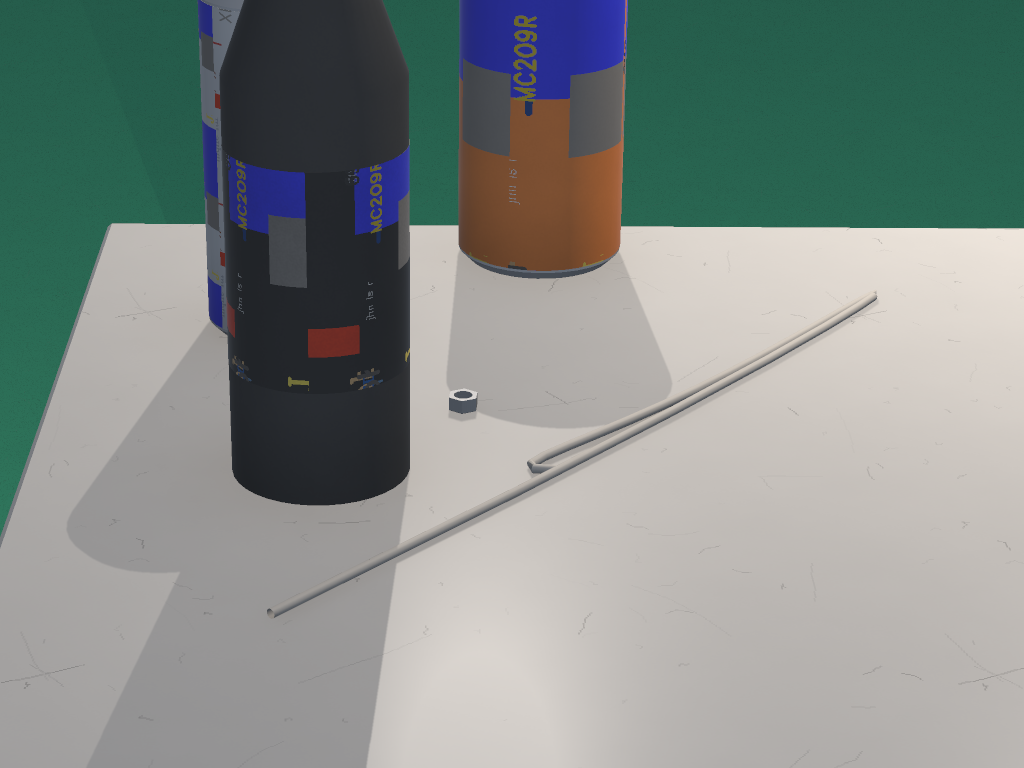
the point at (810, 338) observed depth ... 99.0cm
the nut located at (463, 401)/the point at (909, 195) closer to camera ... The nut located at (463, 401)
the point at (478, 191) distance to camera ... 104.0cm
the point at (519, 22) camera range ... 100.2cm
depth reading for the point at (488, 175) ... 103.3cm
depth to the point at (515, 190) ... 102.9cm
